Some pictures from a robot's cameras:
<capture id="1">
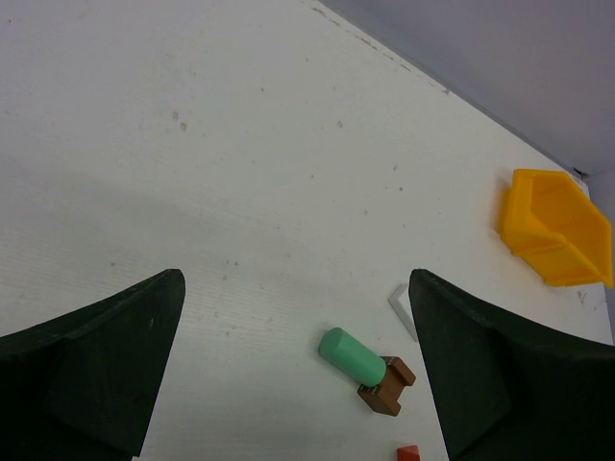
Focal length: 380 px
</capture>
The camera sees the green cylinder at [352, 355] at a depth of 328 millimetres.
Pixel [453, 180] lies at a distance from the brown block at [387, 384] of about 308 millimetres.
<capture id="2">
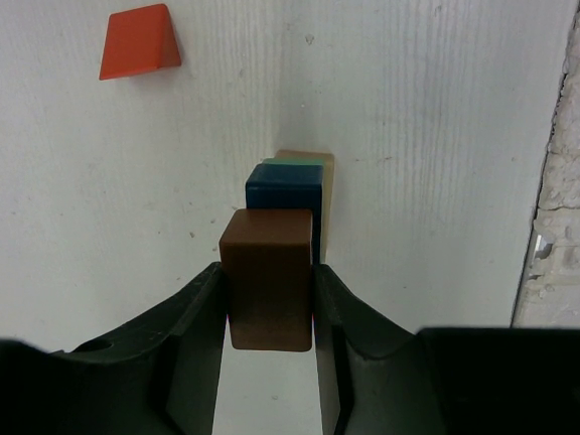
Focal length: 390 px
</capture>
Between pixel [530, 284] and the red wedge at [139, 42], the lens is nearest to the red wedge at [139, 42].
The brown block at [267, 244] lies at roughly 125 millimetres from the camera.
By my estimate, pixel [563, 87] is 177 millimetres from the camera.
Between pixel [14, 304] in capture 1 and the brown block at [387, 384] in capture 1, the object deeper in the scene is the brown block at [387, 384] in capture 1.
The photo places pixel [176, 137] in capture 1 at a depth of 317 millimetres.
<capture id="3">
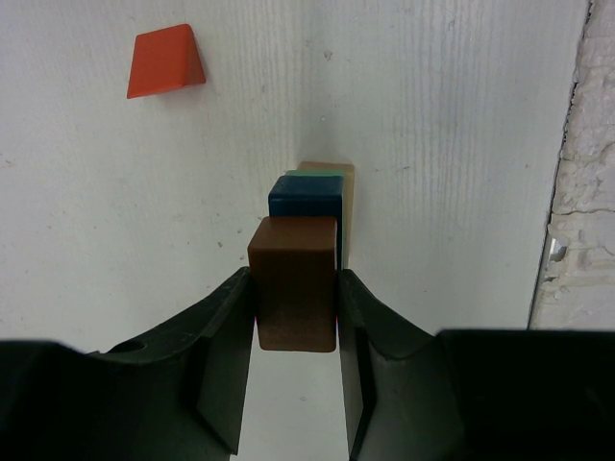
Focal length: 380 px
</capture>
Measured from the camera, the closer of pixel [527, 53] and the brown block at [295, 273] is the brown block at [295, 273].
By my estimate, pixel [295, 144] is 198 millimetres from the camera.
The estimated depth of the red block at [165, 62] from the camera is 170 millimetres.
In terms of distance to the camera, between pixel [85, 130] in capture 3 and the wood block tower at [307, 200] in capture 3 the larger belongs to pixel [85, 130] in capture 3.
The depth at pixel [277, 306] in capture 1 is 329 millimetres.
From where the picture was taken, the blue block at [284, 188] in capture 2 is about 148 millimetres away.
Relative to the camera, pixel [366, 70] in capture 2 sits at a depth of 184 millimetres.
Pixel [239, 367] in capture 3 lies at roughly 114 millimetres from the camera.
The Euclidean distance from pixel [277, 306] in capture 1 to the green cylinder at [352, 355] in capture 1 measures 78 millimetres.
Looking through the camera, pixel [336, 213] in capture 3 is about 148 millimetres away.
